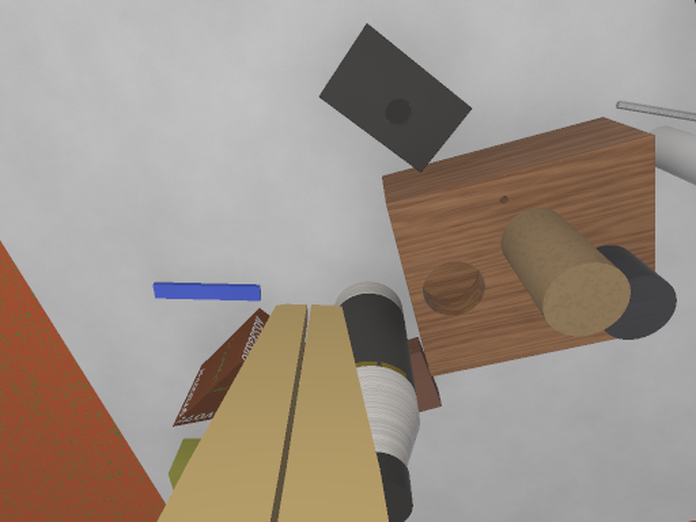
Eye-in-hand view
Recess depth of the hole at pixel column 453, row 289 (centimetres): 1.8
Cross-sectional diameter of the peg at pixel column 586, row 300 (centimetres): 3.2
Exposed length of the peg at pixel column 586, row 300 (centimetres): 5.9
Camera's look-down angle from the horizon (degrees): 64
